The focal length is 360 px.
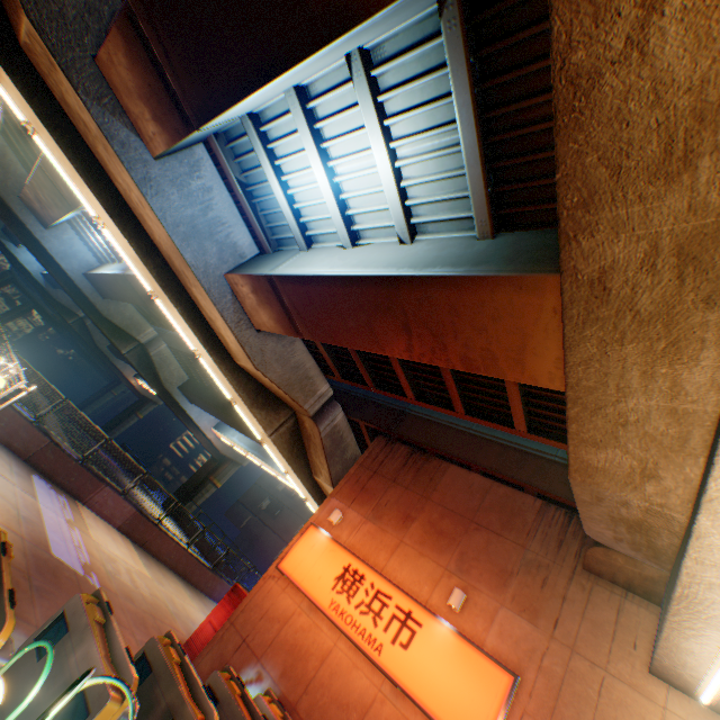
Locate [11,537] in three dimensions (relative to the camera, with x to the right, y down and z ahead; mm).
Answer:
(-7428, 3780, 7680)

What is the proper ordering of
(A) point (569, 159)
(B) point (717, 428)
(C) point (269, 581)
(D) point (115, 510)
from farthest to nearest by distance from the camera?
(D) point (115, 510) → (C) point (269, 581) → (B) point (717, 428) → (A) point (569, 159)

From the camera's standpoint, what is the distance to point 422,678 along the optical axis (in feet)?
25.7

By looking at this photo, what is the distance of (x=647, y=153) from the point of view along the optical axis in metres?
2.81

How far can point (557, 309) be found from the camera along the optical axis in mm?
5012

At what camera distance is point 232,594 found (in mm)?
11250

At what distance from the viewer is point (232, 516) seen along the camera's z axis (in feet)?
151

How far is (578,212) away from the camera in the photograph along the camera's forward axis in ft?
11.0

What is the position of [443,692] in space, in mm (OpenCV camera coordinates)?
(1755, 6962, 7539)

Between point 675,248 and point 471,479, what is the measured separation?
9555 millimetres

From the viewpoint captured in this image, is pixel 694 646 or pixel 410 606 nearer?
pixel 694 646

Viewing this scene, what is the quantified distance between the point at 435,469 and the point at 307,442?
6313 millimetres

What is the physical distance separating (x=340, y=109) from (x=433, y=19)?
2.31m

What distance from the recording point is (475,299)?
19.0ft

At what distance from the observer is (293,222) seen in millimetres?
9430

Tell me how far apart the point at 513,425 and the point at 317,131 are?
8375 mm

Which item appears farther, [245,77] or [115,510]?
[115,510]

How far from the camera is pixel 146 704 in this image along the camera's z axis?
5414mm

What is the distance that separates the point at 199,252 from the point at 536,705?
1319 cm

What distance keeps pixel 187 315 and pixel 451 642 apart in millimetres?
11607

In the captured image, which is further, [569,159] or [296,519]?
[296,519]

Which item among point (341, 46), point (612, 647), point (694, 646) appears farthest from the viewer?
point (612, 647)

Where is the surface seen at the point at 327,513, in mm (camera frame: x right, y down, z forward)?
(-1085, 5195, 12180)
